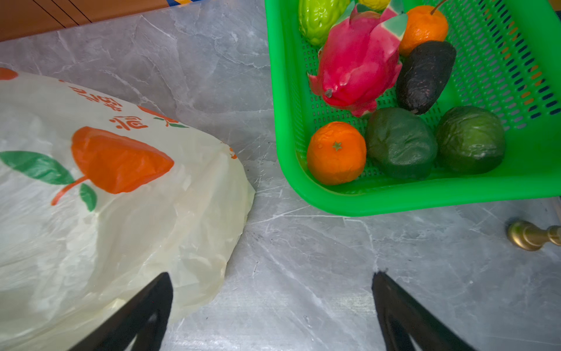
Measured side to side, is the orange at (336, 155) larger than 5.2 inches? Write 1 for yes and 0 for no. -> 0
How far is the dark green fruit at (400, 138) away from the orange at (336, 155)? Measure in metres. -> roughly 0.067 metres
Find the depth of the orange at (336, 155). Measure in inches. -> roughly 8.5 inches
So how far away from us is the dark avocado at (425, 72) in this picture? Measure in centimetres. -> roughly 23.1 centimetres
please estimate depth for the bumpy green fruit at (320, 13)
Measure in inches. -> roughly 10.2 inches
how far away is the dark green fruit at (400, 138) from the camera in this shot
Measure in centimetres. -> roughly 20.5 centimetres
